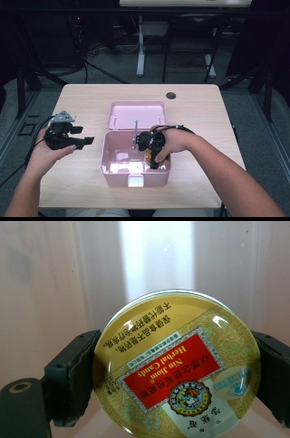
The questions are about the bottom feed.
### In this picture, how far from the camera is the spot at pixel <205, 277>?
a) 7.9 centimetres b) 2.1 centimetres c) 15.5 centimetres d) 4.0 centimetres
c)

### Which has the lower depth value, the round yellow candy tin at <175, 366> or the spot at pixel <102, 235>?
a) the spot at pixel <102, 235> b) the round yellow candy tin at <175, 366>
b)

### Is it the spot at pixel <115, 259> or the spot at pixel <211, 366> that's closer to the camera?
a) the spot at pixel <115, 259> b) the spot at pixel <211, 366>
b)

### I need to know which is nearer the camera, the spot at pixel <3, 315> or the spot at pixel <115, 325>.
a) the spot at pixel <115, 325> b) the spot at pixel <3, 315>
a)

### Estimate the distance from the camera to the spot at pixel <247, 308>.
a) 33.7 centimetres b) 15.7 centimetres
b)

